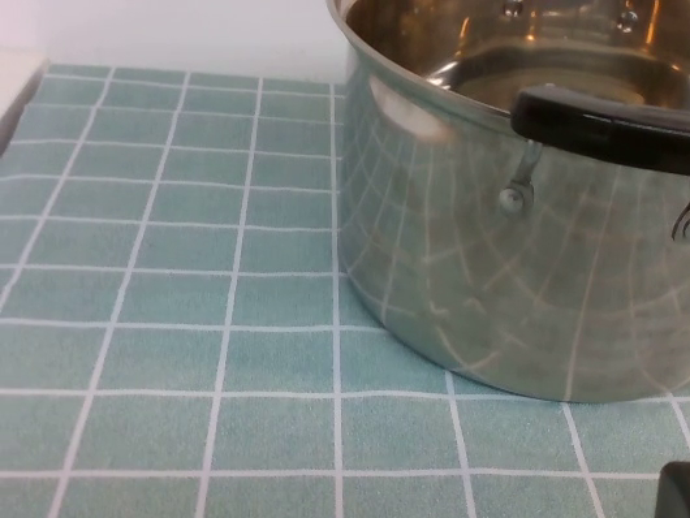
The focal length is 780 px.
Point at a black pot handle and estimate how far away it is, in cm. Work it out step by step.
Location: (646, 137)
Edges: (666, 171), (676, 110)
Apparent size = sqrt((676 - 666)^2 + (171 - 110)^2) = 62 px
Physical size: about 1.3 cm
Depth = focal length * physical size / apparent size = 780 * 1.3 / 62 = 16.4 cm
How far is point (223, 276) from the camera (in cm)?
29.7
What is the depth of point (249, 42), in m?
0.439
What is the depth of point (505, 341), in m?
0.248
